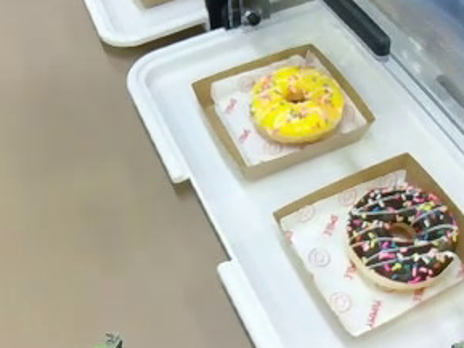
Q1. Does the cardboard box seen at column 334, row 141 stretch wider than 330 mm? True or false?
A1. false

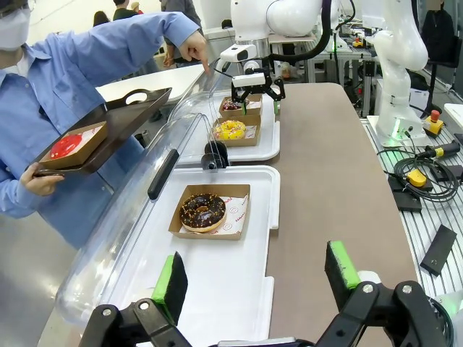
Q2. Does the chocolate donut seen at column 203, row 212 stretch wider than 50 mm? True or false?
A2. true

